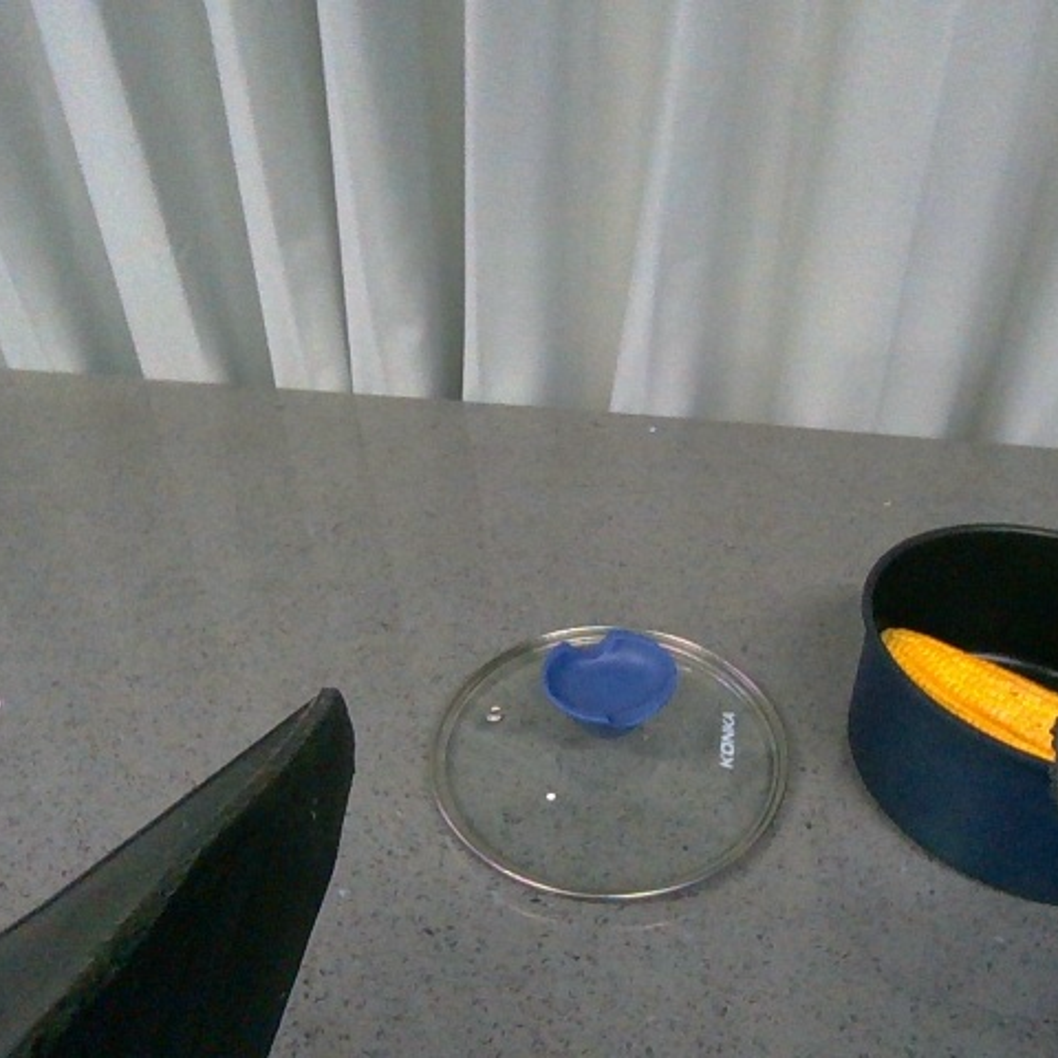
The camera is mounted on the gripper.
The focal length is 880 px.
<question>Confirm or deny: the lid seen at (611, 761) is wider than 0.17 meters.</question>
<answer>no</answer>
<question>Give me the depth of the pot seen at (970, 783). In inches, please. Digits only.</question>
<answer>13.5</answer>
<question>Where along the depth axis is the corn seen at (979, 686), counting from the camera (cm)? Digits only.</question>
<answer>36.1</answer>
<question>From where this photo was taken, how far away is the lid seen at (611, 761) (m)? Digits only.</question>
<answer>0.422</answer>
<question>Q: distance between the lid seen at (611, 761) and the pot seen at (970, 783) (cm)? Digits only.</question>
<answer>16.2</answer>
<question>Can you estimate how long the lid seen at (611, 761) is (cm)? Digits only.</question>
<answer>17.0</answer>
